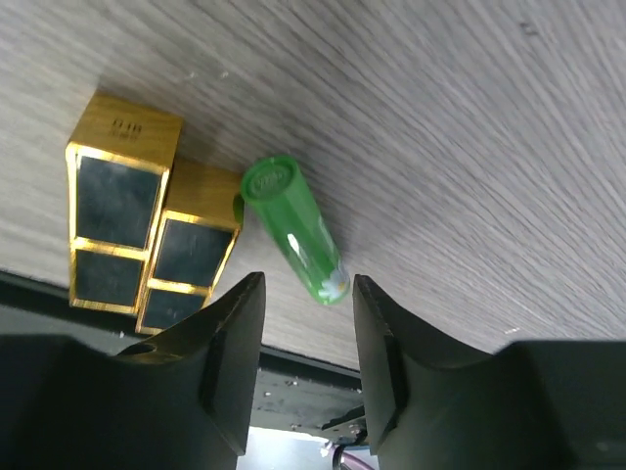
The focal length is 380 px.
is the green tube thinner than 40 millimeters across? yes
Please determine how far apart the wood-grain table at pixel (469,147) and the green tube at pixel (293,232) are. 63 millimeters
